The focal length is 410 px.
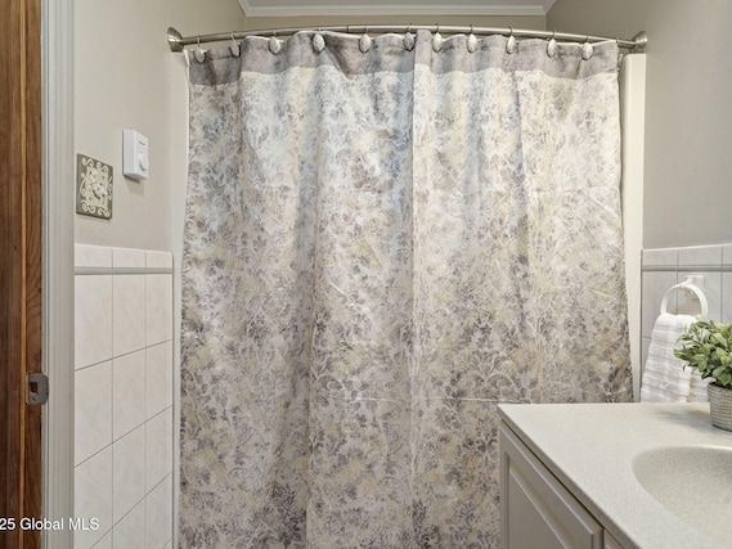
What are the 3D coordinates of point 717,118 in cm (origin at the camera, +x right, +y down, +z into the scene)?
(94, -41, 106)

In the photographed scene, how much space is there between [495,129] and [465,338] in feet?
2.44

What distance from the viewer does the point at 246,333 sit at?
59.4 inches

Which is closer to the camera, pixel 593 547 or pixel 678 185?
pixel 593 547

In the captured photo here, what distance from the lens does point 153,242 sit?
4.59ft

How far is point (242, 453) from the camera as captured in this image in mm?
1496

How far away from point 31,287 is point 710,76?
1752 mm

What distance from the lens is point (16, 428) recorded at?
2.91 feet

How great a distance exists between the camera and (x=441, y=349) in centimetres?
146

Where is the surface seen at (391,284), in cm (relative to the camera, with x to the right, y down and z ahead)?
(9, 4, 146)

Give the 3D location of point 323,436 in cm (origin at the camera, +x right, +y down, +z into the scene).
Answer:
(-15, 57, 144)

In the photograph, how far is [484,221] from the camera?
1430mm

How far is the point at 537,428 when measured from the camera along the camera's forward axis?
2.77 ft

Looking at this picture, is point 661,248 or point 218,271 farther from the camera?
point 218,271

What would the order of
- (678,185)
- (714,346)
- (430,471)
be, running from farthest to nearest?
1. (430,471)
2. (678,185)
3. (714,346)

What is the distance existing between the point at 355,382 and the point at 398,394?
0.52 feet

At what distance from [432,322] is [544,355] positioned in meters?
0.42

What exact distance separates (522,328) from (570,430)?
61 cm

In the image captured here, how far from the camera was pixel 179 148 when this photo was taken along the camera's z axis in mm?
1514

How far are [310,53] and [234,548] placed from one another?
1.79 m

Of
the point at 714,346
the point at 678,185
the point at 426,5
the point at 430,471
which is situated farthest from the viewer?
the point at 426,5

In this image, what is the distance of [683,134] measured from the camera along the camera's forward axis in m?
1.19

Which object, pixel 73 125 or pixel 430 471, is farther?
pixel 430 471
